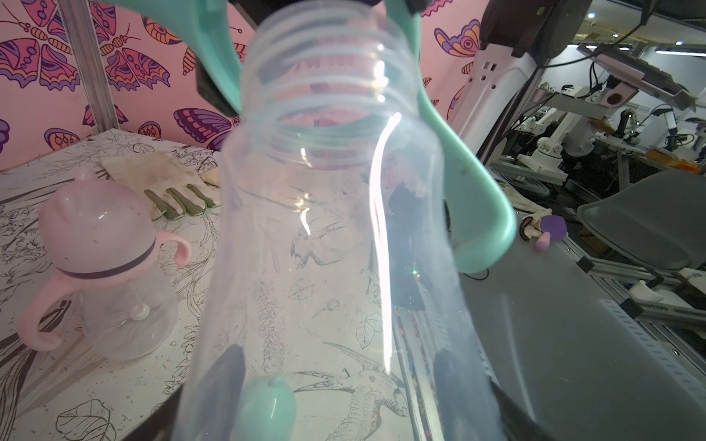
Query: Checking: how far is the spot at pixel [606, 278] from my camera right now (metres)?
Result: 0.603m
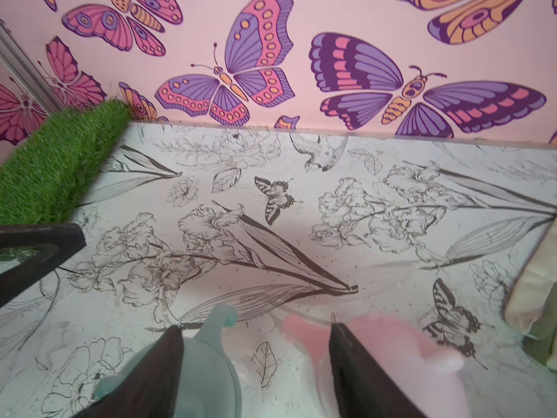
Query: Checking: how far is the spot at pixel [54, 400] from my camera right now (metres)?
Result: 0.245m
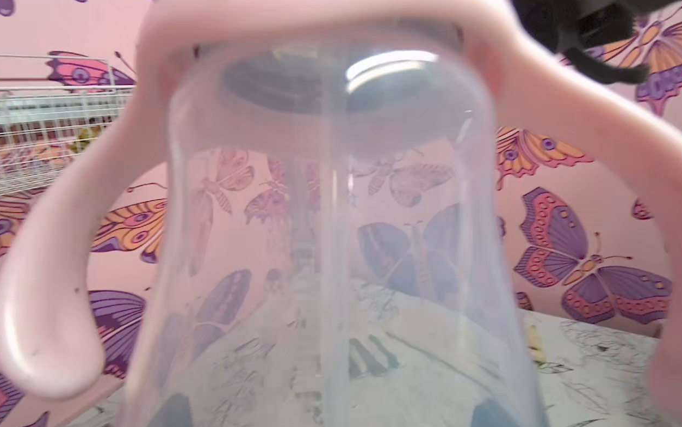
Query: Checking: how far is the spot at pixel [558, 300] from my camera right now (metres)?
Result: 0.694m
